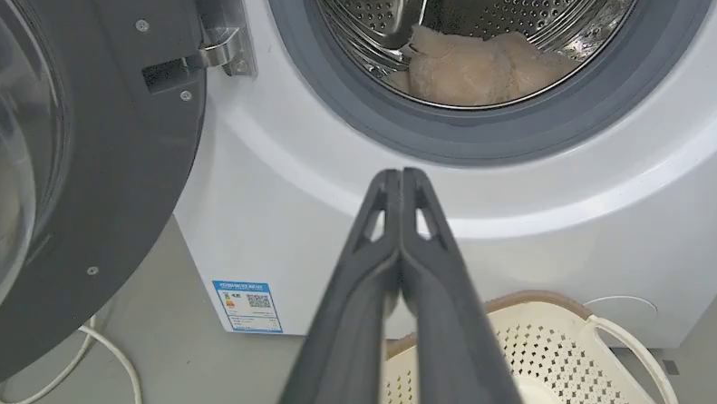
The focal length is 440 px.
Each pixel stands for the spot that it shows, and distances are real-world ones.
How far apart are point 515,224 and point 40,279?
411mm

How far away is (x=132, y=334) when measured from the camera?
2.278ft

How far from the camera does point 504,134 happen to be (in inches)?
16.41

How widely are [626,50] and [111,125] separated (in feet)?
1.368

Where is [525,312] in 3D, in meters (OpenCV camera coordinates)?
(0.195, 0.130, 0.506)

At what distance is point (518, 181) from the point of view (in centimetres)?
43.1

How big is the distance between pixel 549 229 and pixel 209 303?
0.520 m

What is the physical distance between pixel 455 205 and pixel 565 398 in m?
0.290

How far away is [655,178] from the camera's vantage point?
1.285 feet

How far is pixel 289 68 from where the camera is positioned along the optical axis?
1.296ft

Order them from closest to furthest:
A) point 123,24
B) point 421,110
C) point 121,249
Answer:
point 123,24, point 121,249, point 421,110

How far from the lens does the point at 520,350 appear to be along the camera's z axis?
53.5 centimetres

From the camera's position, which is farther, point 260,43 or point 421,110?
point 421,110

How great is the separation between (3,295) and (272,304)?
331 millimetres

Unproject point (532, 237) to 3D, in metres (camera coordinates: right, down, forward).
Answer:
(0.182, 0.037, 0.451)

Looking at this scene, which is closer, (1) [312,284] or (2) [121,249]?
(2) [121,249]

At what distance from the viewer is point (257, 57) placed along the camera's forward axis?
0.392 metres

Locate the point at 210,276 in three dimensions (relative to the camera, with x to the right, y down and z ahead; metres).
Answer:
(-0.176, 0.089, 0.564)

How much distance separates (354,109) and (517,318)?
1.013ft

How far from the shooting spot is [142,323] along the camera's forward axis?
2.317 feet

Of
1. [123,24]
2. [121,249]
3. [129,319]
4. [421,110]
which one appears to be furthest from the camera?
[129,319]

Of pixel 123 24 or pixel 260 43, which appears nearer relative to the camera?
pixel 123 24

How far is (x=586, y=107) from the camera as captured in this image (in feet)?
1.241
